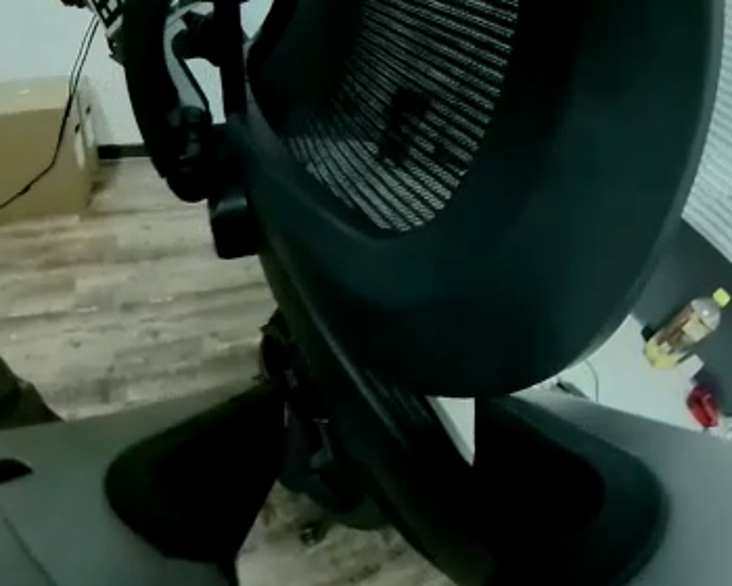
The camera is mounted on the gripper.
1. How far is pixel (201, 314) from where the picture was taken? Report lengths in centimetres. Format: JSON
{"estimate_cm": 118.3}
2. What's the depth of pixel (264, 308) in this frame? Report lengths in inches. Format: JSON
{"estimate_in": 51.2}
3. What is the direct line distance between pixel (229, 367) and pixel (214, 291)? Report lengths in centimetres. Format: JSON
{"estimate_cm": 34.3}
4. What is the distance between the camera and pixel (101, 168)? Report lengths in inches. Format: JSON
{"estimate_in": 57.0}
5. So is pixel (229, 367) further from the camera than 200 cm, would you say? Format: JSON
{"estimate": false}
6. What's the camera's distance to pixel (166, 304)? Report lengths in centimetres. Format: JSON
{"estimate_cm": 115.4}
